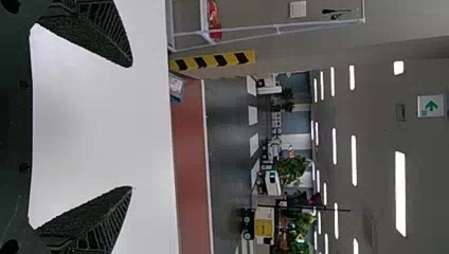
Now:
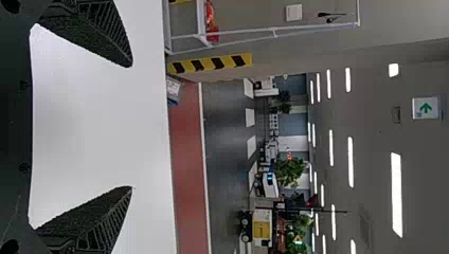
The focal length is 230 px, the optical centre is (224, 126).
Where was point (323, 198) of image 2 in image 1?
[326, 196]
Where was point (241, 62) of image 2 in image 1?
[244, 60]
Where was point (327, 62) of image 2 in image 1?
[332, 60]
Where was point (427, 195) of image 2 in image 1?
[431, 194]
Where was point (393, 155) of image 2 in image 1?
[397, 153]
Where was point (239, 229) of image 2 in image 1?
[241, 226]
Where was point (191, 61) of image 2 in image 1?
[194, 58]
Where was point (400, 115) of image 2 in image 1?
[405, 113]
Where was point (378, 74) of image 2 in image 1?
[383, 72]
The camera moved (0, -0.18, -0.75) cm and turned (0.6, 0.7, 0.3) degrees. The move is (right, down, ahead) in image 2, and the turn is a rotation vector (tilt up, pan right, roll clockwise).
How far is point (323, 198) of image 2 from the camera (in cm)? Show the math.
Same point in image 1: (326, 196)
Lens distortion: small
Without the rotation = (326, 196) rotated by (-0.6, -0.7, -0.3) degrees = (323, 198)
Parallax in x = 323 - 323 = 0 px, too small to triangulate
Depth by eye ≈ 882.0 cm
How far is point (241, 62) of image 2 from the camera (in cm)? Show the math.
Same point in image 1: (244, 60)
Lens distortion: small
Without the rotation = (244, 60) rotated by (-0.6, -0.7, -0.3) degrees = (241, 63)
Parallax in y = 63 - 62 = 1 px, too small to triangulate
Depth by eye ≈ 199.8 cm
